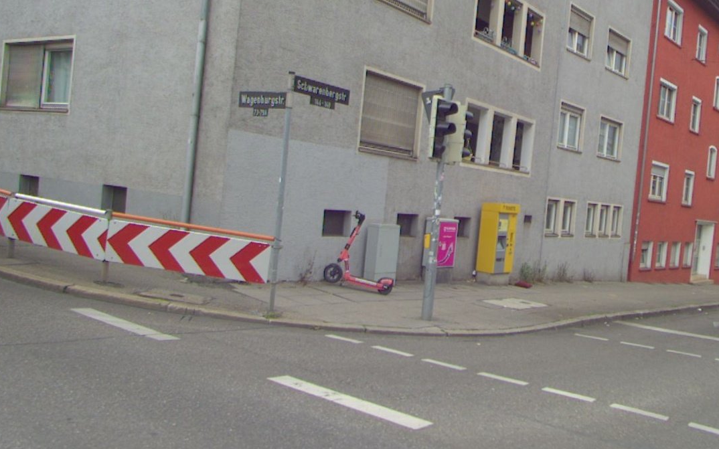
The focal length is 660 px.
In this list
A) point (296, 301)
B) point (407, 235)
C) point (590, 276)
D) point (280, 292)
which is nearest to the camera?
point (296, 301)

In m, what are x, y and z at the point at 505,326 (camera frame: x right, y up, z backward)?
(2.25, -1.52, -10.05)

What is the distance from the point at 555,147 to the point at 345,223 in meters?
8.51

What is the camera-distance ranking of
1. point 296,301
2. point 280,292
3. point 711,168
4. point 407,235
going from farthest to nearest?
point 711,168
point 407,235
point 280,292
point 296,301

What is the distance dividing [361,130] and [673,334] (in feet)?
22.5

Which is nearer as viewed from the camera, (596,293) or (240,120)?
(240,120)

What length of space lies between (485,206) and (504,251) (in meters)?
1.11

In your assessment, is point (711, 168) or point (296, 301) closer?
point (296, 301)

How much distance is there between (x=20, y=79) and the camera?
13.8 metres

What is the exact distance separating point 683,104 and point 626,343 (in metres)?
18.2

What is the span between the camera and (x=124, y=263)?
28.4 ft

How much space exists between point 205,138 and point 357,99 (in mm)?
2845

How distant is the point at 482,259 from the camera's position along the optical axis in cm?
1495

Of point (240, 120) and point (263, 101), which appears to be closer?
point (263, 101)

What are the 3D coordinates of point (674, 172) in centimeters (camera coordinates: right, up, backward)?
(1246, 196, -2473)

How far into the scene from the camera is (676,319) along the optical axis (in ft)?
48.5

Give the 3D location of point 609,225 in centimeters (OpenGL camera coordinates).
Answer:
(828, -3, -2100)

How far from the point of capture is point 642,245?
23.2 meters

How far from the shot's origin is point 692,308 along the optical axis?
17.1m

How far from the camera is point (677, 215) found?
2553 cm

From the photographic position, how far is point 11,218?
9307mm

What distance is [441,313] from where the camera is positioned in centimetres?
1050

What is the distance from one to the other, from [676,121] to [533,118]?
11110 mm
